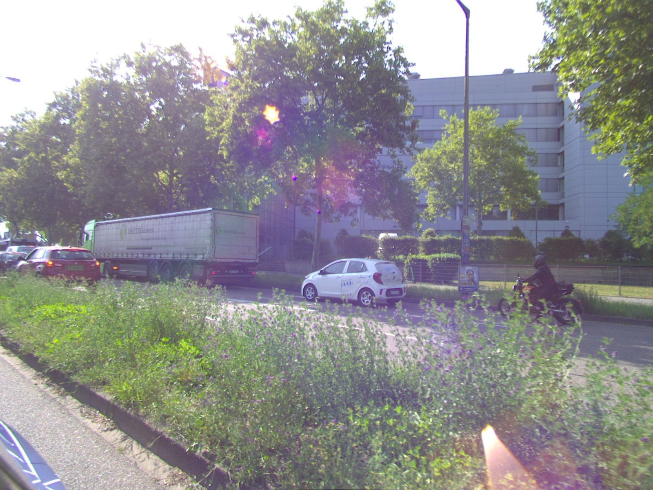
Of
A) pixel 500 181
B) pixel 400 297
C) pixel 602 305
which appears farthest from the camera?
pixel 500 181

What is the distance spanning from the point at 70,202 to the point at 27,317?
34.5m

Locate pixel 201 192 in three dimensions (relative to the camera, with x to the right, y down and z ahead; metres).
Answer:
(-9.42, -3.83, 30.99)

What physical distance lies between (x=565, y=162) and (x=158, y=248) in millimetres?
56225

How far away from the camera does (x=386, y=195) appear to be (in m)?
18.4

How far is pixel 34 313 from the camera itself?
26.3 ft

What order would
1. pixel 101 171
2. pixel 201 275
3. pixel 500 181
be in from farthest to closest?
pixel 500 181 → pixel 101 171 → pixel 201 275

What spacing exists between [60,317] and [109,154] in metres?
22.0

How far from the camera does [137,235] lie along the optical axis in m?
22.6

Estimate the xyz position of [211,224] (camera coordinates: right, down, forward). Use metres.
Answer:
(-4.95, -0.87, 17.83)

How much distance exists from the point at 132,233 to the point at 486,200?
29.6 m

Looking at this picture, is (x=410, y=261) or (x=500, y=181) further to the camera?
(x=500, y=181)

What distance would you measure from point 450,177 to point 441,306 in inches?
1048

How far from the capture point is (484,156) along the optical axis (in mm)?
33728

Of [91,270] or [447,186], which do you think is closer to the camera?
[91,270]

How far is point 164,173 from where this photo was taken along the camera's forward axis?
2965 cm

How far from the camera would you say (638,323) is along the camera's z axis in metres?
9.70

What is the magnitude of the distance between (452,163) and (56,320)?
33321mm

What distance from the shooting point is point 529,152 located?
3601 centimetres

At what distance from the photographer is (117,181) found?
30845 mm

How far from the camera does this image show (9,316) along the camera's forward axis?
7668 millimetres

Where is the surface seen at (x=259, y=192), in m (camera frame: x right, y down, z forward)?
(-4.94, -3.78, 30.53)

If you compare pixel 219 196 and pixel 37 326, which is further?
pixel 219 196
